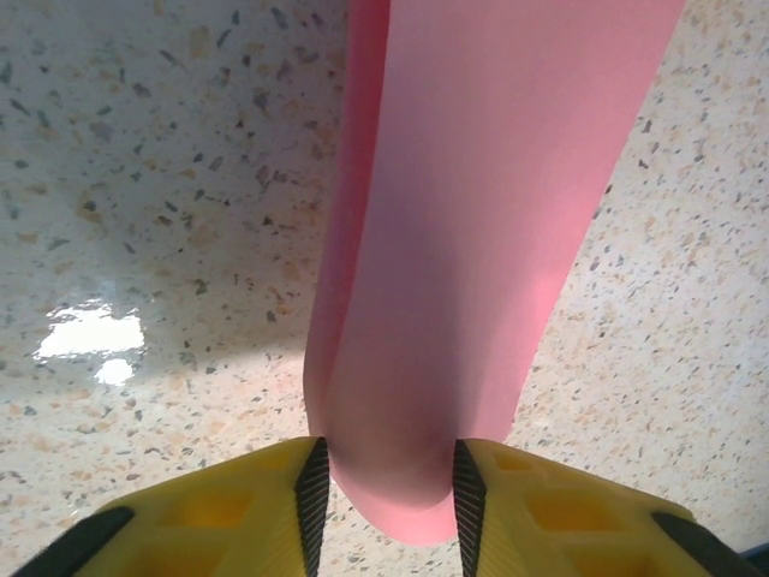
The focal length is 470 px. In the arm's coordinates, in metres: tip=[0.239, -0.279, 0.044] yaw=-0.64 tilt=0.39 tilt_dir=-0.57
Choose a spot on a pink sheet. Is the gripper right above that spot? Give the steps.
Pink sheet: pixel (493, 108)
Spot straight below the gripper: (383, 446)
Error right in the image ≈ 0.025 m
Error up in the image ≈ 0.064 m
Image right, in the arm's axes = (cos(yaw), sin(yaw)) = (cos(-0.64), sin(-0.64)) = (0.802, -0.597)
Image up, in the arm's axes = (-sin(yaw), cos(yaw)) = (0.597, 0.802)
Move = error right × image right + error up × image up = 0.025 × (0.802, -0.597) + 0.064 × (0.597, 0.802) = (0.058, 0.036) m
New position = tip + move = (0.239, -0.279) + (0.058, 0.036) = (0.297, -0.243) m
Length of the move = √(0.058² + 0.036²) = 0.068 m
Lined up (within 0.02 m)? 0.068 ≥ 0.02, so no
